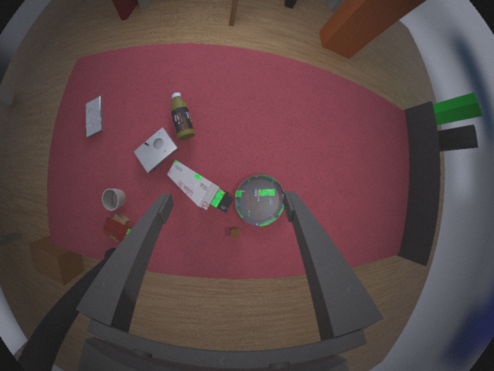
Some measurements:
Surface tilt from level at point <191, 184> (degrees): 57
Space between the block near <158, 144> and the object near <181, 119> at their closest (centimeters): 1.6
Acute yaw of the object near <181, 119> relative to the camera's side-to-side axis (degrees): 72
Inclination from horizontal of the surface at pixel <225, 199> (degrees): 0
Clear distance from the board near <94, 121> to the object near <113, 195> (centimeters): 22.0
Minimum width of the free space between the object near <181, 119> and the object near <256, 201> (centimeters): 21.1
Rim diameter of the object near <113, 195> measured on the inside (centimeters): 6.3
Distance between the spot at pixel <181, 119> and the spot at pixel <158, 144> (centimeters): 10.8
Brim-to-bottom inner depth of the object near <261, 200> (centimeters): 1.6
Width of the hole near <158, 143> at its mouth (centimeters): 3.4
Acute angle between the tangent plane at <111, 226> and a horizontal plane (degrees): 19
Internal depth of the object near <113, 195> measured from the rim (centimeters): 5.9
